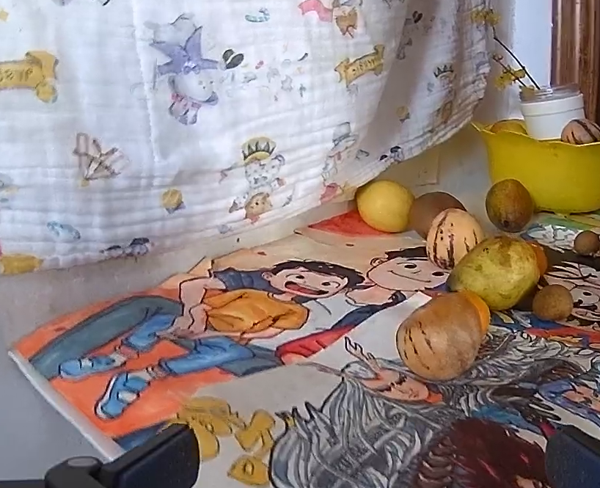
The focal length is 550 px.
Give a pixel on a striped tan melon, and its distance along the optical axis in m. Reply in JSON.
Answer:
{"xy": [441, 335], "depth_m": 0.266}

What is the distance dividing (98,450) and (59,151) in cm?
17.5

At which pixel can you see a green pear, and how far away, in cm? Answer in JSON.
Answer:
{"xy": [496, 273], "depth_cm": 34.5}

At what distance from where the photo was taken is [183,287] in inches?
16.03

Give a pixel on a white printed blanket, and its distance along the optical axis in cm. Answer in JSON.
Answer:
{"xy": [111, 9], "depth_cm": 30.4}

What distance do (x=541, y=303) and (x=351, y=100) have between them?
23.9 cm

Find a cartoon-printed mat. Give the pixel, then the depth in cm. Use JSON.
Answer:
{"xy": [295, 427], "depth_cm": 23.3}

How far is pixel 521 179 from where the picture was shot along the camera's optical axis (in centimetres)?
60.1

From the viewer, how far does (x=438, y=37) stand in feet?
1.883

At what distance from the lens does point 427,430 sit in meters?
0.232

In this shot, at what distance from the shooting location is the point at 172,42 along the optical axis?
33.5 centimetres

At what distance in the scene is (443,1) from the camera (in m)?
0.571

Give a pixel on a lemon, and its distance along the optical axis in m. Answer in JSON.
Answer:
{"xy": [384, 205], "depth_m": 0.533}

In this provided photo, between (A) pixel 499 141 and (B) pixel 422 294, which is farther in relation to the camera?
(A) pixel 499 141

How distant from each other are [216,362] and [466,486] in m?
0.163

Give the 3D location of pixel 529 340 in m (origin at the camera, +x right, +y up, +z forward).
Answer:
(0.146, -0.060, 0.322)

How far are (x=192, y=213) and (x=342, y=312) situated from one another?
0.411 ft

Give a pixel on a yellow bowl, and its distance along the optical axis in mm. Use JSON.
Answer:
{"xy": [555, 170], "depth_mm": 567}

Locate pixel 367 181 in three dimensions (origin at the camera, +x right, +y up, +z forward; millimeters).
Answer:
(66, 62, 534)

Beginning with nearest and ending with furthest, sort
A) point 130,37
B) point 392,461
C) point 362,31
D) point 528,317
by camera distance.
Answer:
point 392,461 → point 130,37 → point 528,317 → point 362,31

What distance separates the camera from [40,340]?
0.320m

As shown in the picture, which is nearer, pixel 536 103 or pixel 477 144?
pixel 536 103

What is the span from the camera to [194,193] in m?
0.371
